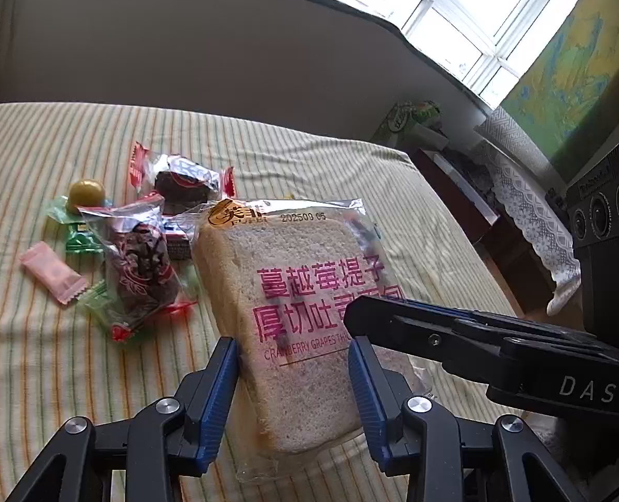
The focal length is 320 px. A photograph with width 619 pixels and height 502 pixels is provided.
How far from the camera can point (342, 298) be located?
0.130m

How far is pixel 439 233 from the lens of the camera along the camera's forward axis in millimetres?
397

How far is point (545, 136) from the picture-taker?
1.205 m

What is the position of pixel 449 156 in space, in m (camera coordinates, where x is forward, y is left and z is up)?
(1.020, -0.495, 0.334)

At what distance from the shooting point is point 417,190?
44.1 centimetres

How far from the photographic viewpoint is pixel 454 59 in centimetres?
165.0

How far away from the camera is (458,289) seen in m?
0.334

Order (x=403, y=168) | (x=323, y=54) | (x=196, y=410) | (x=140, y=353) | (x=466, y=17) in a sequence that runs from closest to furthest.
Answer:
(x=196, y=410) → (x=140, y=353) → (x=403, y=168) → (x=323, y=54) → (x=466, y=17)

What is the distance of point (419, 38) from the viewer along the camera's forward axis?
1.469m

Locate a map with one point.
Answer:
(577, 68)

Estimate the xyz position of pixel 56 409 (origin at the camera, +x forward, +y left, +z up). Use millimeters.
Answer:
(101, 118, -74)

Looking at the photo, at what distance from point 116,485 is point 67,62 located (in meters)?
0.769

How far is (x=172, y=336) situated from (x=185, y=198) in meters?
0.103

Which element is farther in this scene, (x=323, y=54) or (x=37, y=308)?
(x=323, y=54)

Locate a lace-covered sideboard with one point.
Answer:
(530, 207)

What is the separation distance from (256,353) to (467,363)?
2.74 inches

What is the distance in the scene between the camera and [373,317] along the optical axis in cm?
11.5

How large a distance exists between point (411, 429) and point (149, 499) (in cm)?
6.2

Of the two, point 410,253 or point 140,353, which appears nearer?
point 140,353
